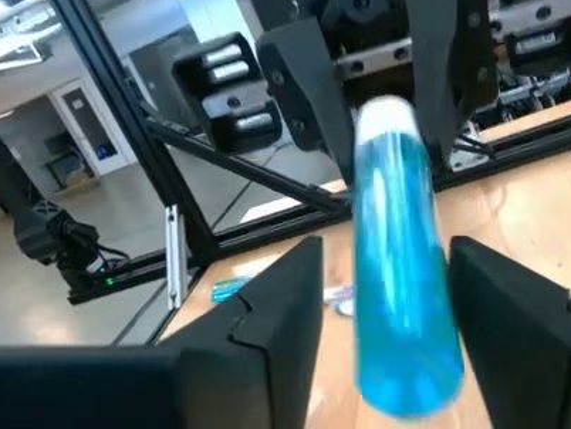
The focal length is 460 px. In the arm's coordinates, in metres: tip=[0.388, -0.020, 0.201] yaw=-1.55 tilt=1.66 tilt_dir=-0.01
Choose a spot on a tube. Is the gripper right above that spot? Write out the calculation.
Tube: pixel (399, 274)
Where the gripper would land: (385, 253)
Error right in the image ≈ 0.002 m
Error up in the image ≈ -0.012 m
Image right, in the arm's axes = (cos(yaw), sin(yaw)) = (cos(-1.55), sin(-1.55)) = (0.021, -1.000)
Image up, in the arm's axes = (-sin(yaw), cos(yaw)) = (1.000, 0.021)
Move = error right × image right + error up × image up = 0.002 × (0.021, -1.000) + (-0.012) × (1.000, 0.021) = (-0.012, -0.002) m
Goal = tip + move = (0.388, -0.020) + (-0.012, -0.002) = (0.376, -0.022) m
Distance to move = √((-0.012)² + (-0.002)²) = 0.012 m
Lined up (within 0.02 m)? 0.012 < 0.02, so yes
